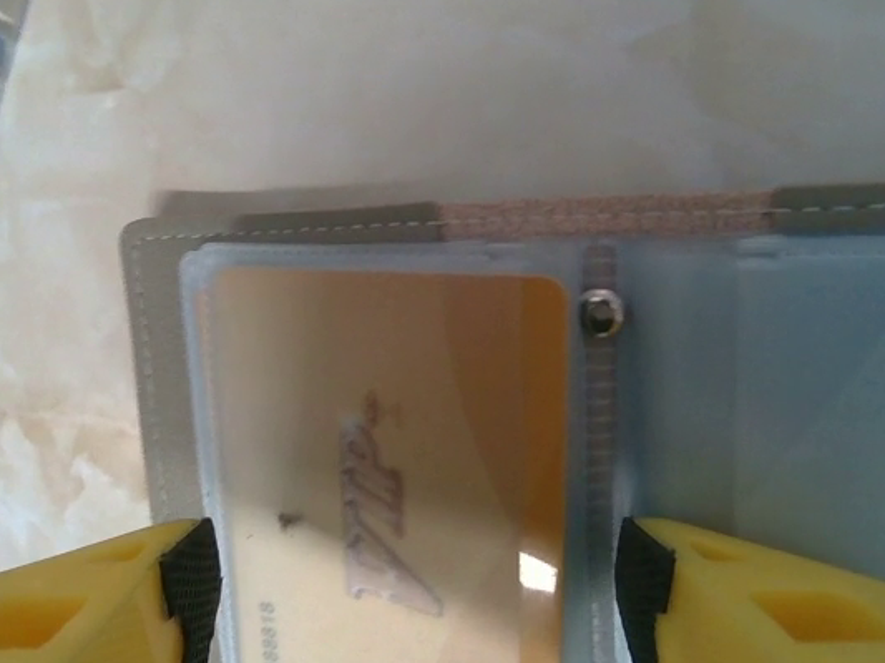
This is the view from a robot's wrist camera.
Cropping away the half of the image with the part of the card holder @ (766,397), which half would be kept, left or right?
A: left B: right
A
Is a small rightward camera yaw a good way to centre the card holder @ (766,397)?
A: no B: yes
B
